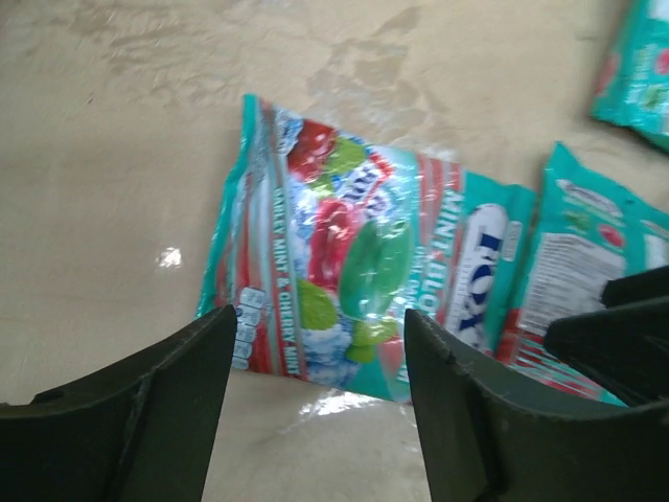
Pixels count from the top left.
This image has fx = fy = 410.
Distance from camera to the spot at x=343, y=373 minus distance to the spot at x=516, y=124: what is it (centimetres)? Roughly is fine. around -6cm
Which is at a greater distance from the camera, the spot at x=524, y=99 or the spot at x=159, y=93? the spot at x=524, y=99
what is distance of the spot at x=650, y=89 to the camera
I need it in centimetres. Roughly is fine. around 25cm
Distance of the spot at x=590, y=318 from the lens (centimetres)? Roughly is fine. around 14cm
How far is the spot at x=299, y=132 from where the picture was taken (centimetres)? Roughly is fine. around 19cm
